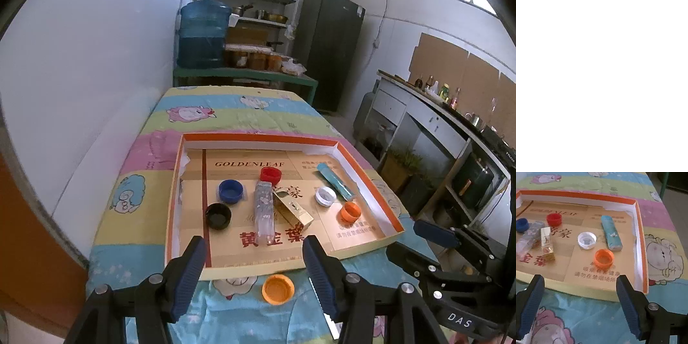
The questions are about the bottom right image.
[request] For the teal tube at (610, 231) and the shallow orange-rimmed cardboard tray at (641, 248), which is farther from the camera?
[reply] the teal tube
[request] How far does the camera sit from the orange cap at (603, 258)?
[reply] about 22.8cm
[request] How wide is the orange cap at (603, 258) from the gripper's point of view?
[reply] about 3.1cm
